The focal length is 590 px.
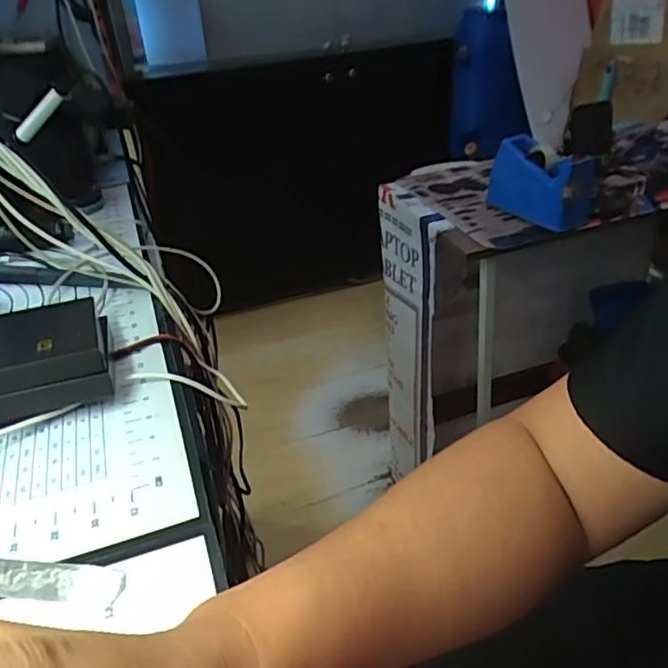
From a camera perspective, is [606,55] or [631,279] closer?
[631,279]

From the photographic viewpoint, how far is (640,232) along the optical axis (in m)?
1.134

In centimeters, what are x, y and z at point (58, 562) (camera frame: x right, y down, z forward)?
(-13.5, 11.2, 29.1)

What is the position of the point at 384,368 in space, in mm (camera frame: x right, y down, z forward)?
(136, 93, 1601)

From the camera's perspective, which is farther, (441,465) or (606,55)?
(606,55)

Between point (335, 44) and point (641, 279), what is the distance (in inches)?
38.15

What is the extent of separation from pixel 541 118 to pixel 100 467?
146.7 centimetres

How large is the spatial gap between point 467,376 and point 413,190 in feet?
1.459

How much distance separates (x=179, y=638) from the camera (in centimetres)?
19.4

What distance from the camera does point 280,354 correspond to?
1718mm

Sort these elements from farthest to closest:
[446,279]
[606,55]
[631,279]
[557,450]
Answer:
1. [606,55]
2. [631,279]
3. [446,279]
4. [557,450]

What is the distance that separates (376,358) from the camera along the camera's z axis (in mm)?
1693

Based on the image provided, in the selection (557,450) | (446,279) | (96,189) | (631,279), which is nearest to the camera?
(557,450)

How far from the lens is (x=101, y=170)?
79.9cm

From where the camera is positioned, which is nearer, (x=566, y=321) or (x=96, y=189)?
(x=96, y=189)

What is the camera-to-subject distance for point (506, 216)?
78.5cm

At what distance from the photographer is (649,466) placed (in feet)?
0.941

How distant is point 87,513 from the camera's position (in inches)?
12.40

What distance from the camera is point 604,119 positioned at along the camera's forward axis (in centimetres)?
76.7

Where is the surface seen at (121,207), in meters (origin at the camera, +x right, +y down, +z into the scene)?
(-0.255, -0.153, 0.713)

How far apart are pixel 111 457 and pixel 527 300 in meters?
0.917

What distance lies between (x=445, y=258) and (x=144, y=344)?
68.7 centimetres

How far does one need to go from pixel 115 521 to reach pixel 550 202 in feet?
2.069
